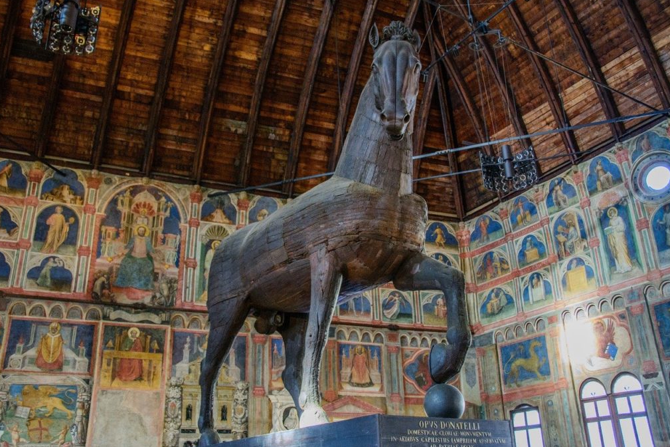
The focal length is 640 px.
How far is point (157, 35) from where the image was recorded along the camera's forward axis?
16737 mm

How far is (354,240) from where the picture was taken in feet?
17.9

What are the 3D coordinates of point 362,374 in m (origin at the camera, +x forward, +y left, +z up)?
(17.64, -0.75, -4.17)

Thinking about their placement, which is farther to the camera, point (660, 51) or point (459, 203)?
point (459, 203)

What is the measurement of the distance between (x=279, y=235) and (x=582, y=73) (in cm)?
1268

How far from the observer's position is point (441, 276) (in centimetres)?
529

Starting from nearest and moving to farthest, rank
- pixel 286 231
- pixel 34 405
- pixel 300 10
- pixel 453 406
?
1. pixel 453 406
2. pixel 286 231
3. pixel 34 405
4. pixel 300 10

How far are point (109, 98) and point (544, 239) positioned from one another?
12.3m

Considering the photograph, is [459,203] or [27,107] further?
[459,203]

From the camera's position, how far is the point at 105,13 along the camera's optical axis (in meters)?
16.1

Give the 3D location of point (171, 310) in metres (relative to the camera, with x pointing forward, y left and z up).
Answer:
(16.66, 4.27, -2.28)

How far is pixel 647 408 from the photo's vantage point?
13660mm

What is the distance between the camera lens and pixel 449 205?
20.4 metres

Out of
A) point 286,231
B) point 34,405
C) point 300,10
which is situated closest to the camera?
point 286,231

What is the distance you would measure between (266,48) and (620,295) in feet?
35.9

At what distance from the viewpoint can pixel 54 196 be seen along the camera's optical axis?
16801 millimetres

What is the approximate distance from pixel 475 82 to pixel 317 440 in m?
15.7

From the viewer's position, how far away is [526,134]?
18106 mm

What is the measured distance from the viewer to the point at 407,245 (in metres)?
5.53

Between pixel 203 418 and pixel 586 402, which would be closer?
pixel 203 418

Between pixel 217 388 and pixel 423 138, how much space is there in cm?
958

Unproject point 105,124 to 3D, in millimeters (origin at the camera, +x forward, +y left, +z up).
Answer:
(17081, 6145, 2645)

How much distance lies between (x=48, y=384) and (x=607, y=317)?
43.4 ft
